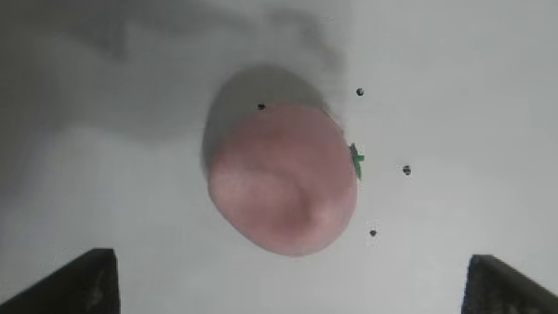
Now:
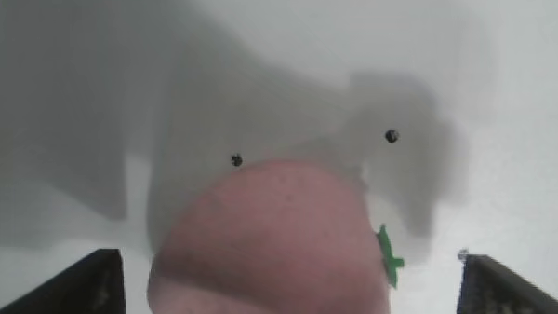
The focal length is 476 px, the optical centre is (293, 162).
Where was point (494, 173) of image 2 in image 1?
[425, 116]
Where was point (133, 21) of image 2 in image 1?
[199, 19]
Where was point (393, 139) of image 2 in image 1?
[361, 93]
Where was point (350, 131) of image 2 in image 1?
[334, 89]
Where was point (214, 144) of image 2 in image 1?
[247, 97]
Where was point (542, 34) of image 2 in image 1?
[452, 28]
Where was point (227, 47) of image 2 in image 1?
[257, 35]
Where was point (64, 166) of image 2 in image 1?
[152, 110]
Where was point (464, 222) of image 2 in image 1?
[407, 148]
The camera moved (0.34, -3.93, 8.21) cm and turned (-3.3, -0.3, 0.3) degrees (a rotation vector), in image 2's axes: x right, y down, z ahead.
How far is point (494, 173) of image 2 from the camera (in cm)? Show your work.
Match in image 1: (425, 116)
Lens distortion: small
With the camera's turn undone = (425, 116) rotated by (3.3, 0.3, -0.3) degrees = (428, 87)
Parallax in y = 87 − 173 = -86 px
Pixels from centre = 87 − 162 = -75 px
Depth = (focal length × move down − pixels from centre × move ahead) ÷ parallax = (476 × (-3.93) − (-75) × 8.21) ÷ (-86) = (-1870.68 − (-615.75)) ÷ (-86) = -1254.93 ÷ (-86) = 14.6 cm
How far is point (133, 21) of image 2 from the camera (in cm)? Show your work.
Match in image 1: (199, 19)
Lens distortion: small
With the camera's turn undone = (199, 19) rotated by (3.3, 0.3, -0.3) degrees = (199, -11)
Parallax in x = 199 − 133 = 66 px
Pixels from centre = 199 − 293 = -94 px
Depth = (focal length × move right − pixels from centre × move ahead) ÷ parallax = (476 × 0.34 − (-94) × 8.21) ÷ 66 = (161.84 − (-771.74)) ÷ 66 = 933.58 ÷ 66 = 14.1 cm
